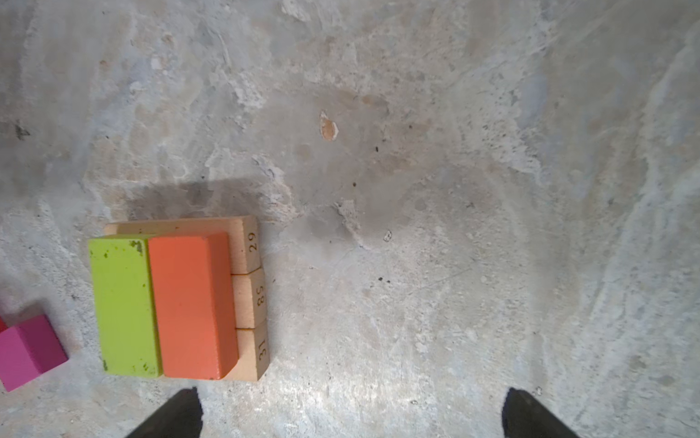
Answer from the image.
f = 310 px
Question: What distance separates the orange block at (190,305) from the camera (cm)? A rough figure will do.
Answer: about 13 cm

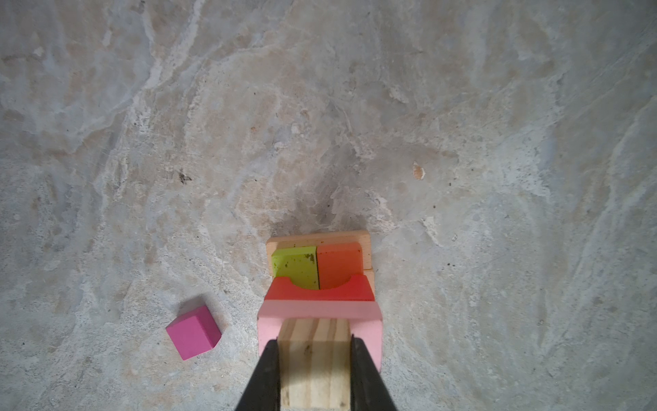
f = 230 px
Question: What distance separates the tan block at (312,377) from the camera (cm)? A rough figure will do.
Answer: about 8 cm

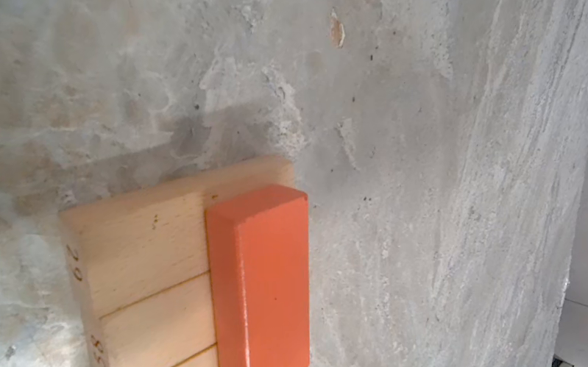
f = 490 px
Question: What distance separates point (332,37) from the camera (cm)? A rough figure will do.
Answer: about 19 cm

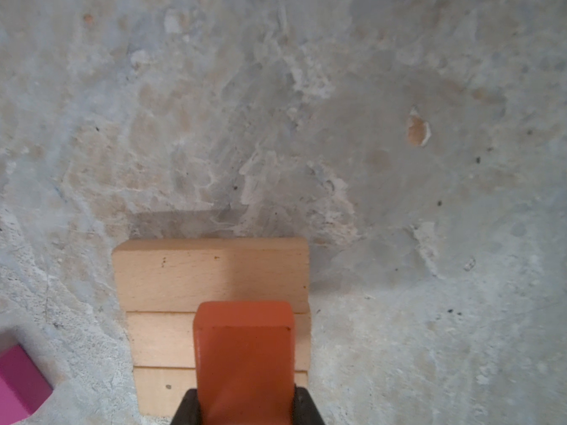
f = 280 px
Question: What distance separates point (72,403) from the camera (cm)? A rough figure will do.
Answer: about 13 cm

